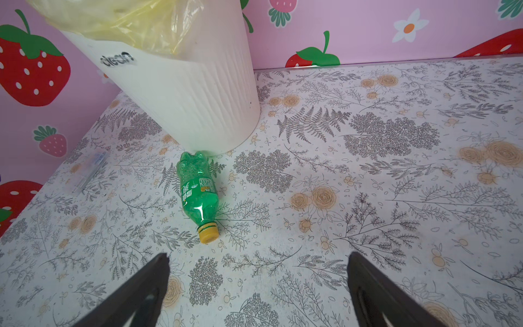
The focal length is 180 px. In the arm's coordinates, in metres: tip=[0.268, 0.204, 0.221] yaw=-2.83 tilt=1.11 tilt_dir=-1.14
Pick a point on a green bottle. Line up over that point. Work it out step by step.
Green bottle: at (198, 188)
Spot straight below the gripper: (291, 286)
Error right in the image: about -0.134 m
Error up in the image: about 0.129 m
Image right, in the arm's axes = (cos(yaw), sin(yaw)) = (cos(-2.83), sin(-2.83)) = (-0.952, -0.307)
Image up, in the arm's axes = (-sin(yaw), cos(yaw)) = (0.307, -0.952)
Move = error right * image right + error up * image up = -0.134 * (-0.952, -0.307) + 0.129 * (0.307, -0.952) = (0.167, -0.082) m
Target = tip + move = (0.268, 0.204) + (0.167, -0.082) = (0.435, 0.122) m
Distance to move = sqrt(0.167^2 + (-0.082)^2) = 0.186 m
Already lined up (within 0.02 m)? 0.186 >= 0.02, so no
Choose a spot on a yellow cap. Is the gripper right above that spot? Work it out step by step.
Yellow cap: at (207, 230)
Spot straight below the gripper: (291, 286)
Error right in the image: about -0.117 m
Error up in the image: about 0.069 m
Image right, in the arm's axes = (cos(yaw), sin(yaw)) = (cos(-2.83), sin(-2.83)) = (-0.952, -0.307)
Image up, in the arm's axes = (-sin(yaw), cos(yaw)) = (0.307, -0.952)
Move = error right * image right + error up * image up = -0.117 * (-0.952, -0.307) + 0.069 * (0.307, -0.952) = (0.133, -0.030) m
Target = tip + move = (0.268, 0.204) + (0.133, -0.030) = (0.401, 0.174) m
Distance to move = sqrt(0.133^2 + (-0.030)^2) = 0.136 m
Lined up (within 0.02 m)? 0.136 >= 0.02, so no
